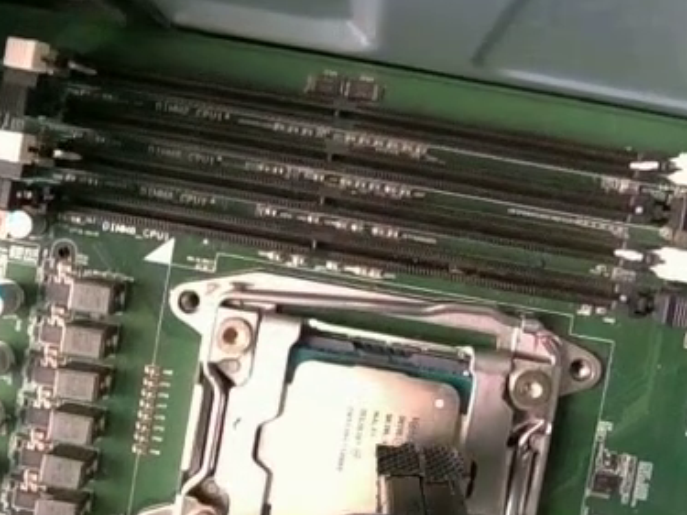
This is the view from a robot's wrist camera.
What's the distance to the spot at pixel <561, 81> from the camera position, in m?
0.158 meters, roughly.
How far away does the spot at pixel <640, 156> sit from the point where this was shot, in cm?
It's 16.3 centimeters away.
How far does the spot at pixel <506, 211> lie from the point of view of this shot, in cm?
Approximately 16.8 centimeters.
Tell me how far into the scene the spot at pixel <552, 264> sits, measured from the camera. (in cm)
Roughly 16.8 centimeters from the viewpoint.
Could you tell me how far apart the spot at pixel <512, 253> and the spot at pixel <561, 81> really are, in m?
roughly 0.041 meters
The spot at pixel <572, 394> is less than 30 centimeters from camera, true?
yep
